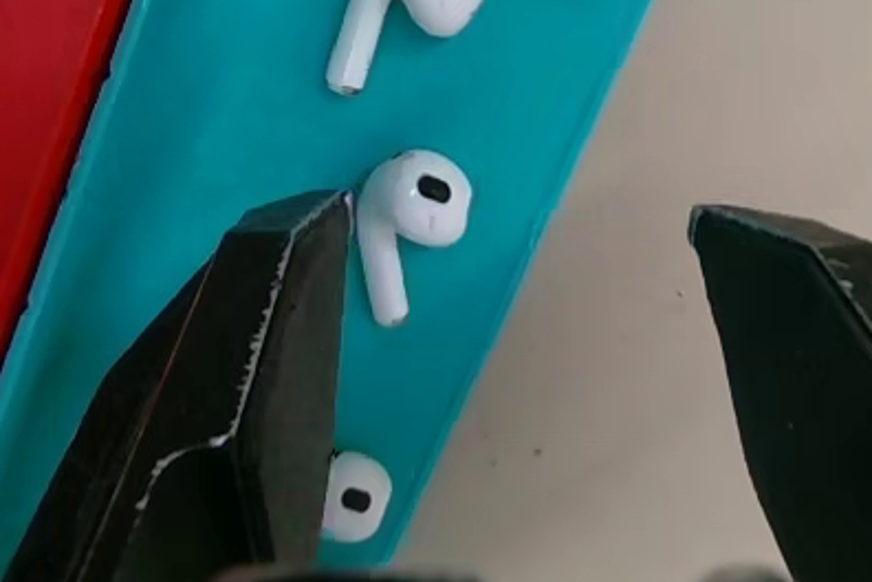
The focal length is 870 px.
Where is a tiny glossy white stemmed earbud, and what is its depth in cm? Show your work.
Location: (415, 197)
Opposite edges: (366, 276), (448, 159)
Size in the image = √((448 - 366)² + (276 - 159)²) = 143 px
Real size ≈ 2.4 cm
Distance = focal length · real size / size in the image = 870 · 2.4 / 143 = 14.6 cm
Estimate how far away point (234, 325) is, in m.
0.069
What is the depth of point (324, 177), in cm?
14.0
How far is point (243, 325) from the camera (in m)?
0.069
